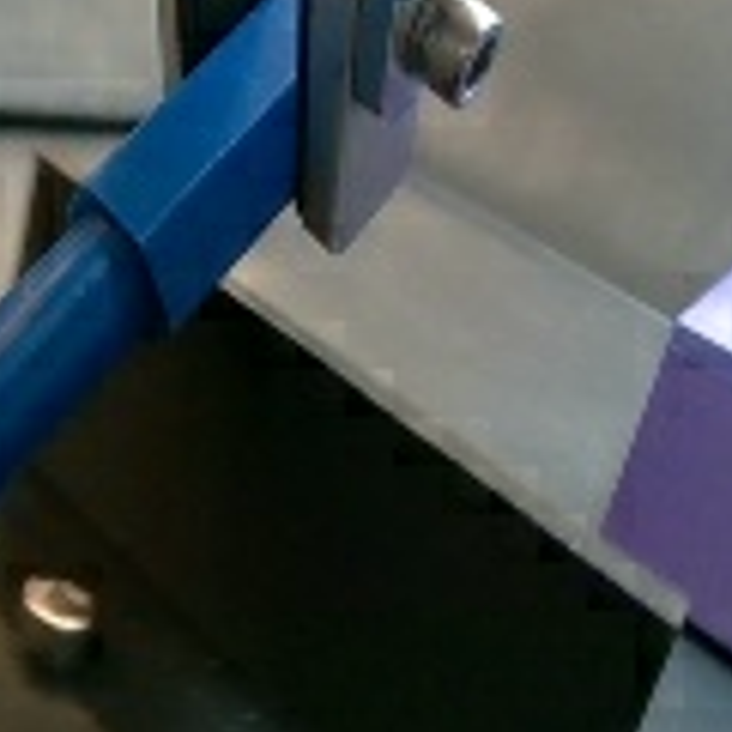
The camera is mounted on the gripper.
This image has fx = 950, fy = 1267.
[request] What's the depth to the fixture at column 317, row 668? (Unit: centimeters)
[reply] Roughly 14.7 centimeters.
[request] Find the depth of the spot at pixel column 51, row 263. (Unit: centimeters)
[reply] Approximately 12.0 centimeters.
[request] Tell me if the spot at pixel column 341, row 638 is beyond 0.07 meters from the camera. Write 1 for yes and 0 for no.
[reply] 1
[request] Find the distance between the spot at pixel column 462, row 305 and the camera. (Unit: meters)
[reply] About 0.402 meters from the camera.
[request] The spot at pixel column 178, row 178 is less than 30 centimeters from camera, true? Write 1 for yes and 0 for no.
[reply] 1
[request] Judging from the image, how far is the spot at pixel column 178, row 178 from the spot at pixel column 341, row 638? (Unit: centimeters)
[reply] ~5.8 centimeters
